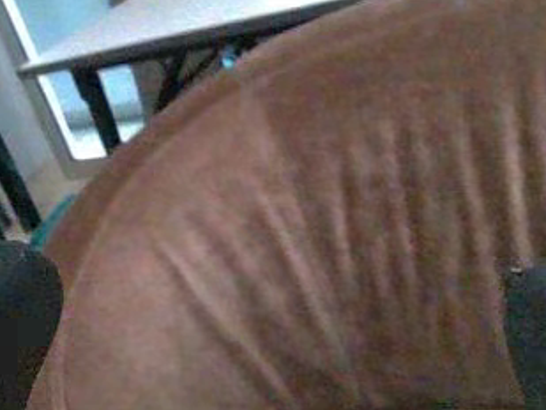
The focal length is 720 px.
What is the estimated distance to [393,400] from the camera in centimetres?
69.1

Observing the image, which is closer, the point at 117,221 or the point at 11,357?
the point at 11,357

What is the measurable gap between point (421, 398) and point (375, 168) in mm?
225

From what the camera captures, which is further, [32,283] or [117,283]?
[117,283]

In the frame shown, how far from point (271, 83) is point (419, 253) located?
205 millimetres

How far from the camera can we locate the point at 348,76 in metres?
0.654

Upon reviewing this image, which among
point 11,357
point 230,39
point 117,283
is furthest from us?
point 230,39

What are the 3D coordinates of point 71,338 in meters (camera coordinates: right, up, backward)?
(-0.164, -0.109, -0.573)

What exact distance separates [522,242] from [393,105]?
0.158 meters

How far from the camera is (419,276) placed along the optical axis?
641 millimetres

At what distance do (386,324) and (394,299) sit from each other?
0.084ft

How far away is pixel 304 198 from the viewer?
65.2 cm

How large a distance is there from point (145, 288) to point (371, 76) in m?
0.272

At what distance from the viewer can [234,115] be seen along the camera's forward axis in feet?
2.192

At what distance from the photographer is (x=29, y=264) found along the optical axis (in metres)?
0.089

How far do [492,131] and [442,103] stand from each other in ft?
0.156

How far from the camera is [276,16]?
2.639 feet

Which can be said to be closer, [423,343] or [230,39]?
[423,343]

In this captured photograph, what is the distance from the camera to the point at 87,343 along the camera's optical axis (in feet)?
1.887

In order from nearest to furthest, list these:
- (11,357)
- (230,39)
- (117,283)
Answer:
(11,357) → (117,283) → (230,39)

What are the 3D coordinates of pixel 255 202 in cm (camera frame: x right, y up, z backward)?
(-1.6, 0.2, -64.9)

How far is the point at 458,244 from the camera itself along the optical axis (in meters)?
0.626

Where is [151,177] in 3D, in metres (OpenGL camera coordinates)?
(-0.109, 0.024, -0.640)
